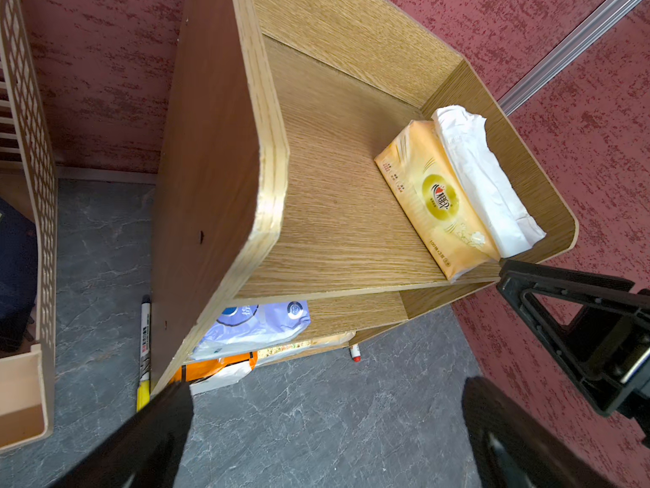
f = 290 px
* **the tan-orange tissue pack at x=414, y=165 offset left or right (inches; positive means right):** 3.0
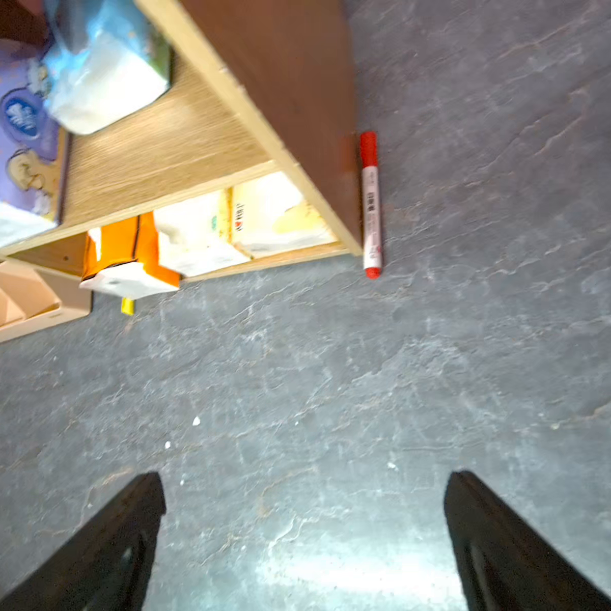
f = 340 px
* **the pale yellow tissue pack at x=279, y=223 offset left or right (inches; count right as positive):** -0.8
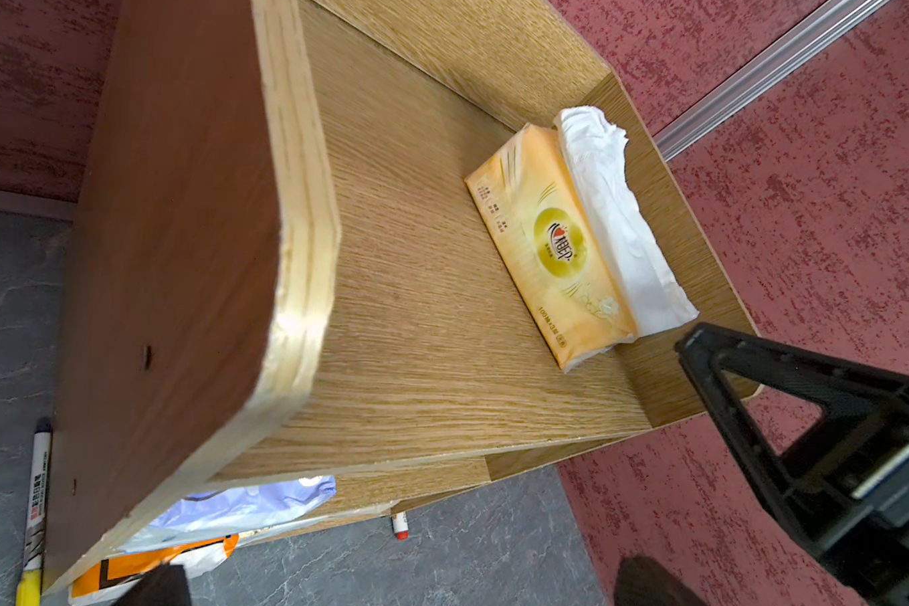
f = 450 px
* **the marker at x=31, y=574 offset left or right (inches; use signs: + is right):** -10.3
